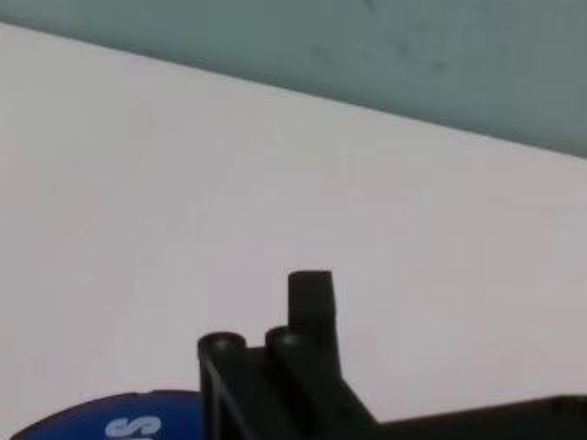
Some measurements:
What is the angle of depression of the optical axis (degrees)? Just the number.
31
